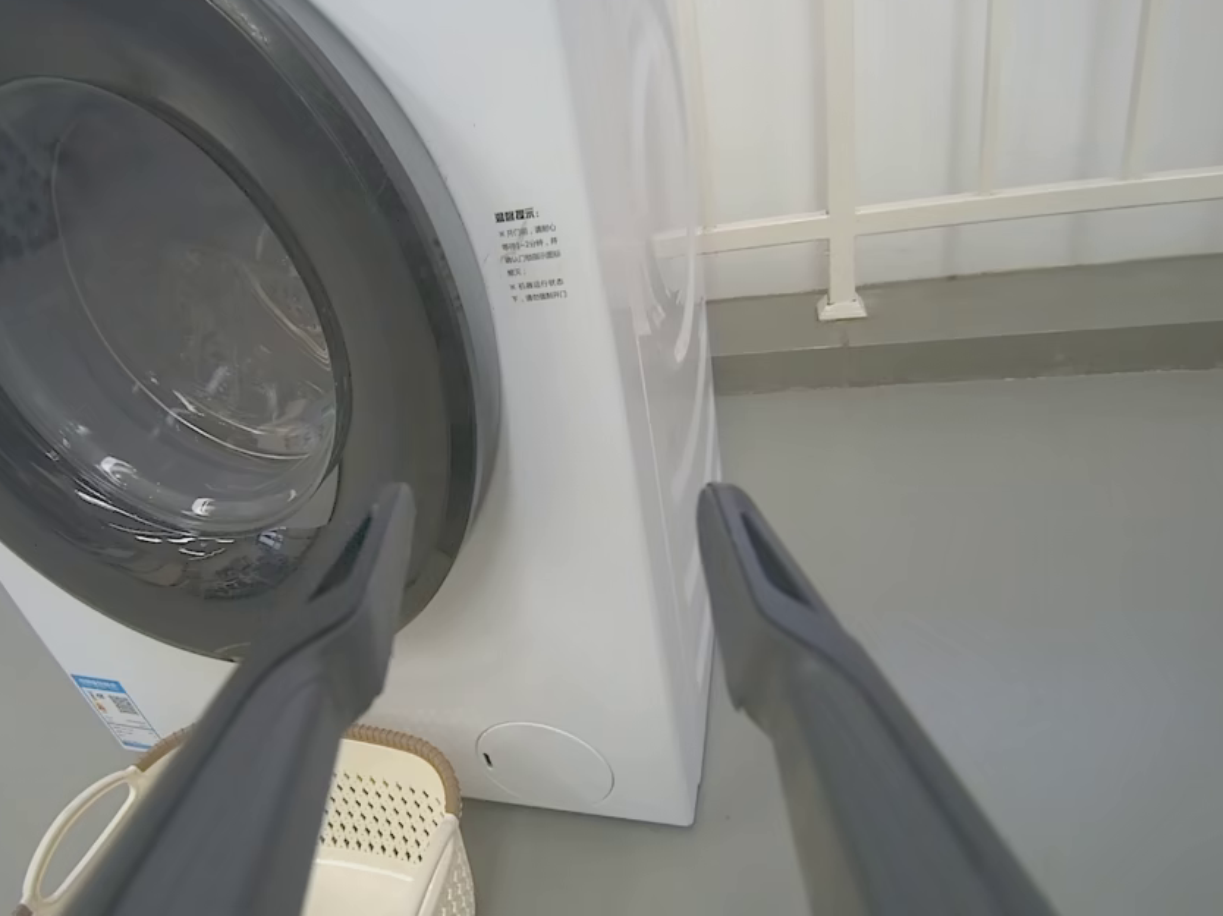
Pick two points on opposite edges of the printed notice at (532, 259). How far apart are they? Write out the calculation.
Actual size ≈ 4.3 cm
Edges: (525, 209), (538, 302)
Apparent size = √((538 - 525)² + (302 - 209)²) = 94 px
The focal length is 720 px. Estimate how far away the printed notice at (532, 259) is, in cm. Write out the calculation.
Depth = focal length · actual size / apparent size = 720 · 4.3 / 94 = 32.9 cm
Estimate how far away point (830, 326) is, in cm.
101.2
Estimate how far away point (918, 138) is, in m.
0.946
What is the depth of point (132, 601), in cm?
48.8
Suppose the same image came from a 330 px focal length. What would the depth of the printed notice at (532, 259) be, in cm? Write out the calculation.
Depth = focal length · actual size / apparent size = 330 · 4.3 / 94 = 15.1 cm
